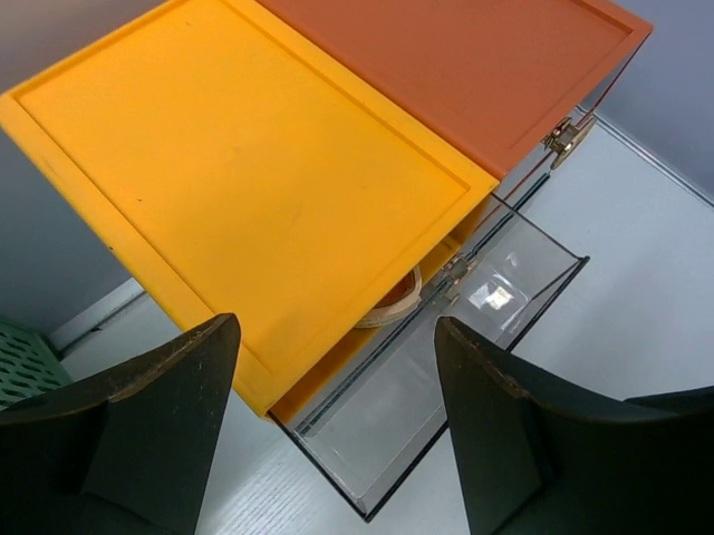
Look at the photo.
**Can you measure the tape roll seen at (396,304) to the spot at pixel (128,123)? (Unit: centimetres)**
17.6 centimetres

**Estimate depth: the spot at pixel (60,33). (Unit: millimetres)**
258 millimetres

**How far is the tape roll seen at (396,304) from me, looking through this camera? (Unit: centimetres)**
24.8 centimetres

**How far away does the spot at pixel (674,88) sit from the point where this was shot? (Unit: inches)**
20.2 inches

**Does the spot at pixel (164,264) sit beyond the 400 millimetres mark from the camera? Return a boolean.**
false

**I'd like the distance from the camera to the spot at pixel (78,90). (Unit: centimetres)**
23.9 centimetres

